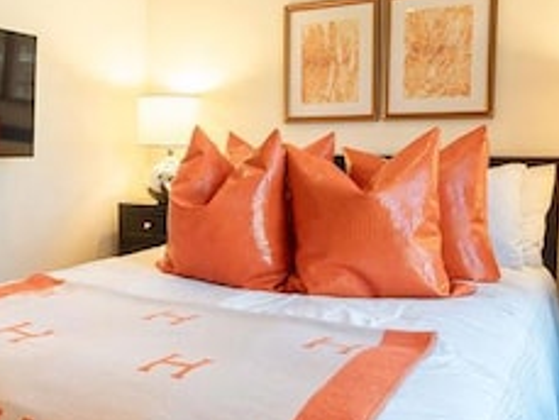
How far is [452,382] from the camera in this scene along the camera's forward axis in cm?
135

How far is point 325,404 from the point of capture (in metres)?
1.19

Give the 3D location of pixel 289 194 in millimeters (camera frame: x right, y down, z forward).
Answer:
(21, -58, 2315)

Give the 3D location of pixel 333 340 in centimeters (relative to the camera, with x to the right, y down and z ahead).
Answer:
(12, 31, 158)

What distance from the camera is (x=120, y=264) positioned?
2.49 meters

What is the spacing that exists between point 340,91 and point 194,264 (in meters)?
1.39

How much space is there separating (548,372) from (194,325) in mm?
1008

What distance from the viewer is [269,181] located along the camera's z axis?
2.28 m

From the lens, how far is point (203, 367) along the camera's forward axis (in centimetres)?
136

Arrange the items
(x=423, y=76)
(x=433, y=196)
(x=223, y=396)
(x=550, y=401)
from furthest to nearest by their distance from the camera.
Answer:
(x=423, y=76), (x=433, y=196), (x=550, y=401), (x=223, y=396)

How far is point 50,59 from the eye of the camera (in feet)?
10.1

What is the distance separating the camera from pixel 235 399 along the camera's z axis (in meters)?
1.22

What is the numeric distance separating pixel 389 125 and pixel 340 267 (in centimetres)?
127

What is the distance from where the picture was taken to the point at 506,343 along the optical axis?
5.55 feet

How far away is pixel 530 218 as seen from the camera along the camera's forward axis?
9.11 feet

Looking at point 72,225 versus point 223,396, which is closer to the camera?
point 223,396

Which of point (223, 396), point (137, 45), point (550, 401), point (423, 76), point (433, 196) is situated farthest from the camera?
point (137, 45)

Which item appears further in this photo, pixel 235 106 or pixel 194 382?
pixel 235 106

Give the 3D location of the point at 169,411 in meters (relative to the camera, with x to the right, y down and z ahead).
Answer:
(-0.20, 0.36, 1.17)

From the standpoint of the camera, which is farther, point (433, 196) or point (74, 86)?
point (74, 86)

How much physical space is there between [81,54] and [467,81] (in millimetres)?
1881

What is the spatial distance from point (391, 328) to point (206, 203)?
0.87 m

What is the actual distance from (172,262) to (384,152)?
4.35 feet
